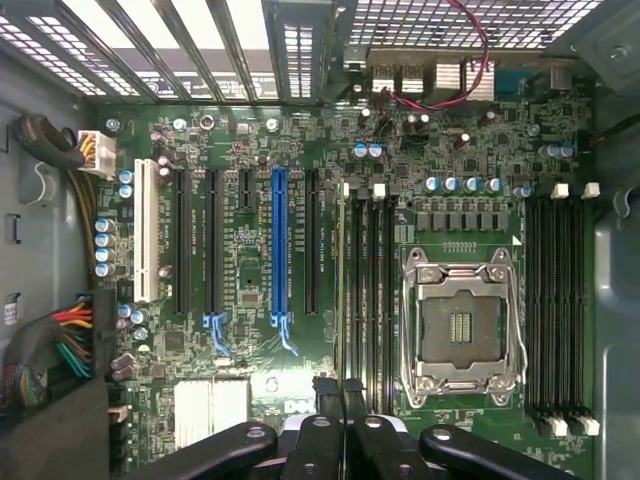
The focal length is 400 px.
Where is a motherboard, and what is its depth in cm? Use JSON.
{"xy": [387, 247], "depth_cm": 25.1}
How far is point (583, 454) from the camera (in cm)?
25.8
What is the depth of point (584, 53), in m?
0.208
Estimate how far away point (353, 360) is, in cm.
25.1
